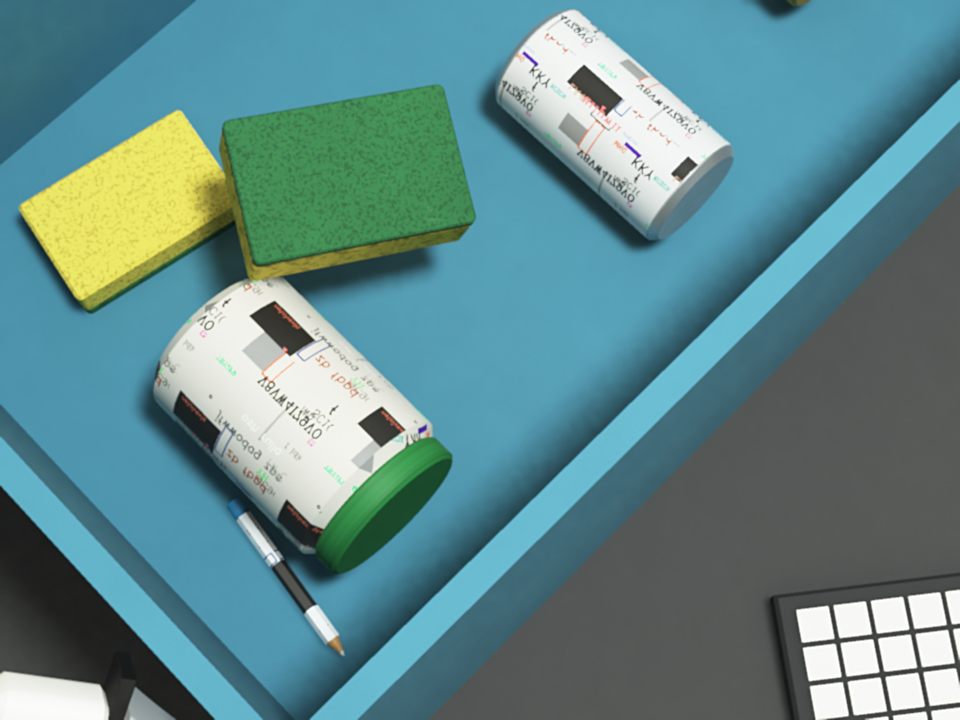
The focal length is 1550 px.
Euclidean the can at (613, 123)–the sponge at (345, 181) - 15 centimetres
depth to the can at (613, 123) - 81 centimetres
how much farther the surface at (50, 644) is than the surface at (91, 552) - 21 centimetres
